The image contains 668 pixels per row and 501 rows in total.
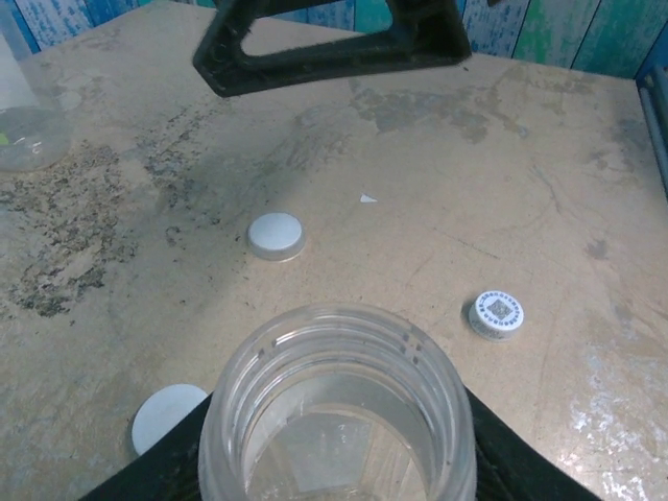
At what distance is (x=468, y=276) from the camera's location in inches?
10.96

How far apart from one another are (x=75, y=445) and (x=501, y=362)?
229mm

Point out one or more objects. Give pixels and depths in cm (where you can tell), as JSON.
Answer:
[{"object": "printed cap", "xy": [496, 314], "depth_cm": 24.3}, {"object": "clear open bottle", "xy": [336, 418]}]

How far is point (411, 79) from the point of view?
1.570 feet

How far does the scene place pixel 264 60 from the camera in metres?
0.125

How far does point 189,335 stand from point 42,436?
8.4 cm

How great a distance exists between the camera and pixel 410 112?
427 millimetres

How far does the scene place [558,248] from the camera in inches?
11.72

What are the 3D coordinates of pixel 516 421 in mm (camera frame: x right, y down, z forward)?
(95, 89, 212)

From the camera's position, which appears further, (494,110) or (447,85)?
(447,85)

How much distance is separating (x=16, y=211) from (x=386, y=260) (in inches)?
11.24

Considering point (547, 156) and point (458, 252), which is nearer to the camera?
point (458, 252)

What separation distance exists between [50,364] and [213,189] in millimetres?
168

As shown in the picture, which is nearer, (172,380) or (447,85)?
(172,380)

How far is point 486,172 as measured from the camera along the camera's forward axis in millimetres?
359

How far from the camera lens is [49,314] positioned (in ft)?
0.815

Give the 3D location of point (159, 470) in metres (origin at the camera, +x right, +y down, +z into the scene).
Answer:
(-0.028, 0.035, 0.065)

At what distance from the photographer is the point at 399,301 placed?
0.862 ft
